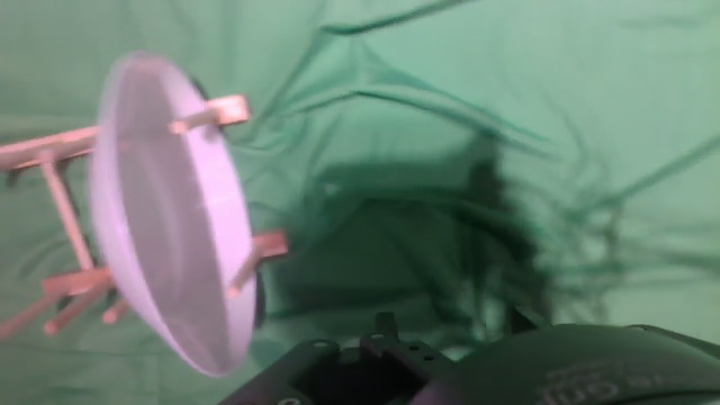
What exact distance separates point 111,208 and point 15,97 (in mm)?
263

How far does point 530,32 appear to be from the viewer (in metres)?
0.403

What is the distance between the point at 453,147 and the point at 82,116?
0.998 ft

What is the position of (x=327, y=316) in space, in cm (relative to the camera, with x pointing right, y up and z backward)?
(-3.5, -10.1, -45.7)

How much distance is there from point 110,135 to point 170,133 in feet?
0.419

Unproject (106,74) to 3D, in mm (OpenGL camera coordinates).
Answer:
(-208, 103, -408)

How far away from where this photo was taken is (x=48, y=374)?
1.554 ft

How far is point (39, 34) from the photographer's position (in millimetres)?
400

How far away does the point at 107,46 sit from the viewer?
0.403 meters

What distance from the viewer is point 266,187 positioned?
428 mm

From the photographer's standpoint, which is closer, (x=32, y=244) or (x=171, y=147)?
(x=171, y=147)

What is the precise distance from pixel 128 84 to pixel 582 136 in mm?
339

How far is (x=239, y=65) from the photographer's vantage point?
1.335 feet

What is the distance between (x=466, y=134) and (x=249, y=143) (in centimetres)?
17.9

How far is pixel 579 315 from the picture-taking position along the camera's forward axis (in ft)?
1.503

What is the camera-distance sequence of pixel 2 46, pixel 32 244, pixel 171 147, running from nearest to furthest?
pixel 171 147
pixel 2 46
pixel 32 244

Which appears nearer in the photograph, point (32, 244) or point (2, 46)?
point (2, 46)

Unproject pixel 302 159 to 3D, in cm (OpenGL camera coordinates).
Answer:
(-5.4, 3.8, -42.2)

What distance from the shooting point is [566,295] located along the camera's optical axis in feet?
1.489

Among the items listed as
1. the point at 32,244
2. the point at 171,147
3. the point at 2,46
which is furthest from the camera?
the point at 32,244

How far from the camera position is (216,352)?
313 mm

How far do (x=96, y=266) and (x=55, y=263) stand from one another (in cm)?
3.6
